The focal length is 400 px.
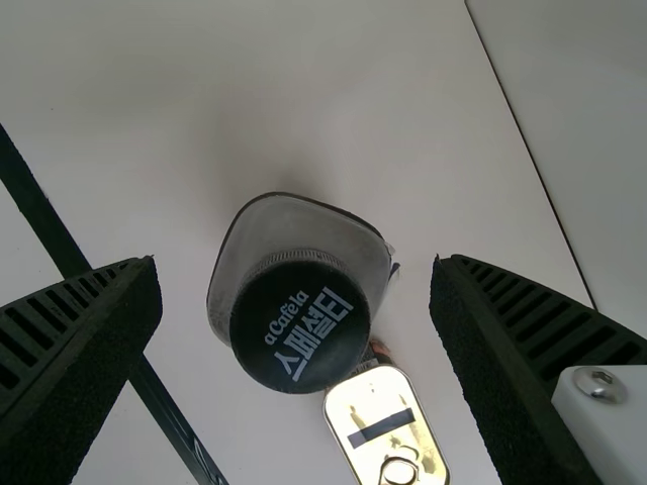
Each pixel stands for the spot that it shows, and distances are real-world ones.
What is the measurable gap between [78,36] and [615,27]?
29.4 cm

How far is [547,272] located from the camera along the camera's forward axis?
0.286 metres

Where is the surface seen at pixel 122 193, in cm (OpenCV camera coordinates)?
(-13.2, -3.2, 25.9)

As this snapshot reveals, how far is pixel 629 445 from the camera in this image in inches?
2.10

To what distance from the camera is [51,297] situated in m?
0.091

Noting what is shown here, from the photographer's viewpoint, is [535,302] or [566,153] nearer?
[535,302]

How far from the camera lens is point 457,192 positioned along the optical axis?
0.899ft

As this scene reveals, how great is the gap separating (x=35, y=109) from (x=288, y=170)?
16.4 cm

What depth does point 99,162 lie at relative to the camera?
25.6 cm

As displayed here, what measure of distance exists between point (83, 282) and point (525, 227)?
0.273 metres

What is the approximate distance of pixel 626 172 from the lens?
20.8 cm

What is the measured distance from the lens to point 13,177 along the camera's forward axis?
253mm

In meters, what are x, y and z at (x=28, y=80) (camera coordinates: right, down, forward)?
(-0.185, -0.102, 0.247)

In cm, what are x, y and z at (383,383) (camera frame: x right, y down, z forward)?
(3.6, 8.5, 23.8)

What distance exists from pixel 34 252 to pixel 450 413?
0.312 metres

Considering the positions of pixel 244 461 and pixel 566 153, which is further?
pixel 244 461

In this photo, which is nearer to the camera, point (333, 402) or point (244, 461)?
point (333, 402)

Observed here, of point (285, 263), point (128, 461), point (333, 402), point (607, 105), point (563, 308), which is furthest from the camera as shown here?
point (128, 461)

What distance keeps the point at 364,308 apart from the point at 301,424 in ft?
0.698

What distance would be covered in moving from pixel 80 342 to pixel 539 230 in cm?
28.8

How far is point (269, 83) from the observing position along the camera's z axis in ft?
0.842

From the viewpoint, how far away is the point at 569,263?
11.28 inches

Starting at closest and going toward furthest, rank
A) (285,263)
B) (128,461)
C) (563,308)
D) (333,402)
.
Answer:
(563,308) → (285,263) → (333,402) → (128,461)
